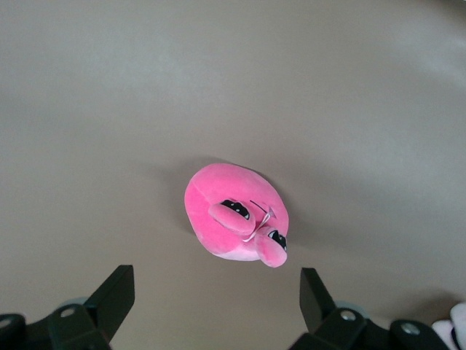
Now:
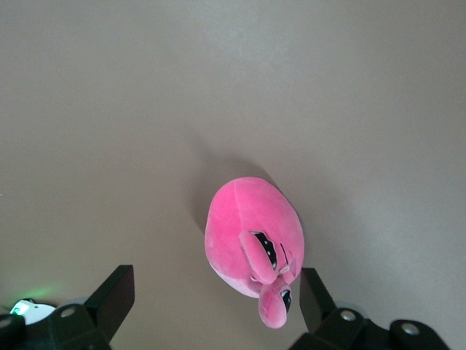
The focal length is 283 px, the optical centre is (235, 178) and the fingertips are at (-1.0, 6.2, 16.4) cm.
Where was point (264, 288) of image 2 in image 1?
[255, 240]
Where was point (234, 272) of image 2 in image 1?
[229, 245]
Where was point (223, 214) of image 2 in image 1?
[196, 208]
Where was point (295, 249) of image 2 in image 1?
[267, 198]
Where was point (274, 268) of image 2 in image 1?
[248, 218]
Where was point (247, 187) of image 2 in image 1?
[202, 176]
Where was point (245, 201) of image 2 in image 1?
[205, 186]
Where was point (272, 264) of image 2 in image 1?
[244, 216]
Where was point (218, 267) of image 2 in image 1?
[217, 251]
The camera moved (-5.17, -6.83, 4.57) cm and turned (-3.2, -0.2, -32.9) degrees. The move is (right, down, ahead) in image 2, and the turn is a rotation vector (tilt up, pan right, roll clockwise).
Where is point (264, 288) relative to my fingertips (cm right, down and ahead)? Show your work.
Same point in image 1: (255, 240)
Lens distortion: small
With the camera's turn undone = (255, 240) rotated by (3.2, 0.2, 32.9) degrees = (224, 226)
Disparity in y = 226 - 288 = -62 px
Pixels from centre = 226 - 178 = 48 px
Depth = (focal length * move down - pixels from centre * move ahead) / disparity = (283 * (-6.83) - 48 * 4.57) / (-62) = (-1932.89 - 219.36) / (-62) = -2152.25 / (-62) = 34.7 cm
Right of the camera: about 3.7 cm
Down from the camera: about 13.6 cm
Offset = (right, down, depth) - fingertips = (3.7, 13.6, 34.7) - (-1.0, 6.2, 16.4) = (4.7, 7.4, 18.3) cm
Would closing now pinch that exact spot? no
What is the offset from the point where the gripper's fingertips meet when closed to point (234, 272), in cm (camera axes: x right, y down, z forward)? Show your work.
Same point in image 1: (229, 245)
Lens distortion: small
With the camera's turn undone = (229, 245) rotated by (3.2, 0.2, 32.9) degrees = (199, 216)
Disparity in y = 216 - 272 = -56 px
Pixels from centre = 216 - 178 = 38 px
Depth = (focal length * move down - pixels from centre * move ahead) / disparity = (283 * (-6.83) - 38 * 4.57) / (-56) = (-1932.89 - 173.66) / (-56) = -2106.55 / (-56) = 37.6 cm
Right of the camera = (x - centre x) * depth / focal length = (234 - 235) * 37.6 / 283 = -0.1 cm
Down from the camera = (y - centre y) * depth / focal length = (272 - 178) * 37.6 / 283 = 12.5 cm
Offset = (right, down, depth) - fingertips = (-0.1, 12.5, 37.6) - (-1.0, 6.2, 16.4) = (0.9, 6.3, 21.2) cm
Would closing now pinch that exact spot? no
